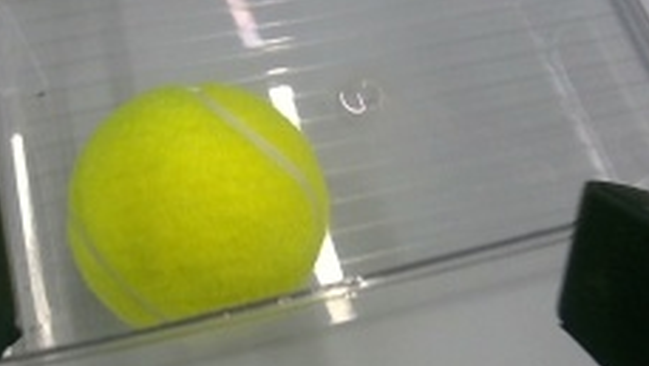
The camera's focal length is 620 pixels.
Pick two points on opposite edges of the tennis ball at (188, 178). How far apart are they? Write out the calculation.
True size ≈ 5.4 cm
Edges: (165, 86), (220, 306)
Size in pixels = √((220 − 165)² + (306 − 86)²) = 227 px
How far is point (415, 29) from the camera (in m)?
0.239
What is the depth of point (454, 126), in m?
0.224
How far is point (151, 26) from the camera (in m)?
0.233
